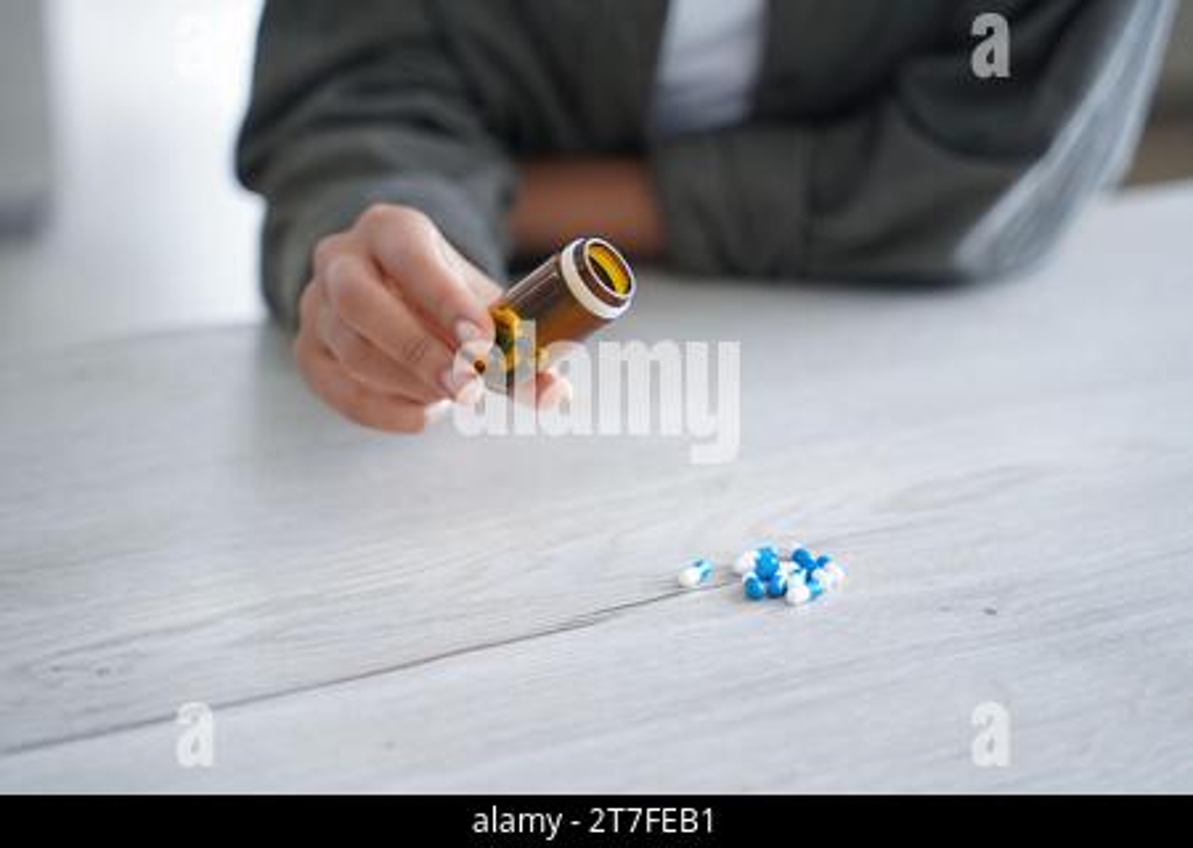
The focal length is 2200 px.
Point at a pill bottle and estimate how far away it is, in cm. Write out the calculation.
Position in the image: (555, 308)
Edge pixels: (483, 374), (619, 253)
Span in the image = √((619 - 483)² + (374 - 253)²) = 182 px
Real span ≈ 8.0 cm
Distance from the camera = focal length × real span / span in the image = 2200 × 8.0 / 182 = 96.7 cm
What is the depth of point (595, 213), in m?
1.33
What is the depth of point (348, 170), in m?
1.19
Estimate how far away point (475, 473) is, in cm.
106.3
